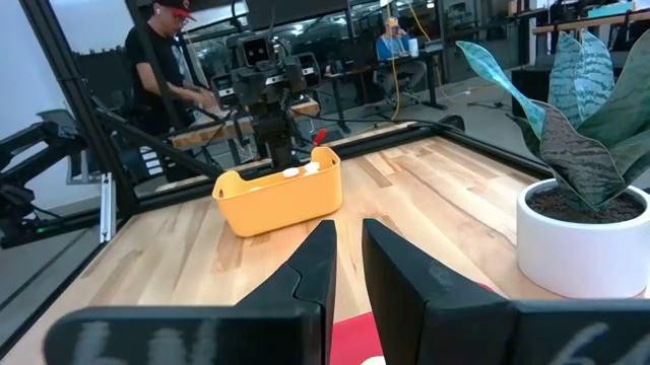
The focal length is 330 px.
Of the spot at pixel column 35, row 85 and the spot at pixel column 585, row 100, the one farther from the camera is the spot at pixel column 35, row 85.
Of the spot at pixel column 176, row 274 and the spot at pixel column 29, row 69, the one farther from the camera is the spot at pixel column 29, row 69.
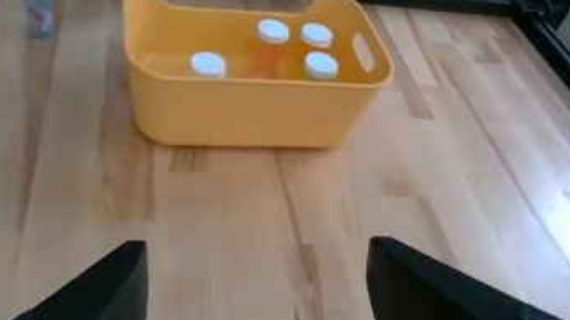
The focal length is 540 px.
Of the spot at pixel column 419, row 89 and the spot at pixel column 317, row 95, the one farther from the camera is the spot at pixel column 419, row 89.
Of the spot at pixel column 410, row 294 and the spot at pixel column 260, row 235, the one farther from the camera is the spot at pixel column 260, row 235.
